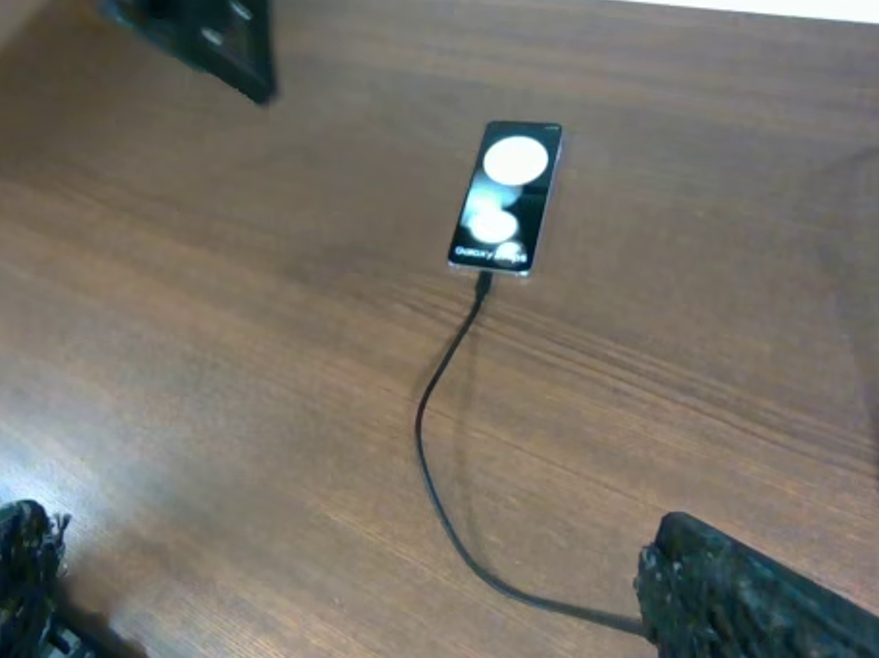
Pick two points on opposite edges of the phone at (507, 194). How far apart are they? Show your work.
Physical span ≈ 7.0 cm
Opposite edges: (470, 185), (546, 205)
Apparent span = sqrt((546 - 470)^2 + (205 - 185)^2) = 79 px
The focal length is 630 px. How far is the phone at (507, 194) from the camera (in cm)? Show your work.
Distance = focal length * physical span / apparent span = 630 * 7.0 / 79 = 55.8 cm
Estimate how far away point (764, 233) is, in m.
0.479
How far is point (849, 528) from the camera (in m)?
0.372
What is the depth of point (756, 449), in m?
0.406
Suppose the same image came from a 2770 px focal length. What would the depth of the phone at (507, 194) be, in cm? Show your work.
Distance = focal length * physical span / apparent span = 2770 * 7.0 / 79 = 245.4 cm
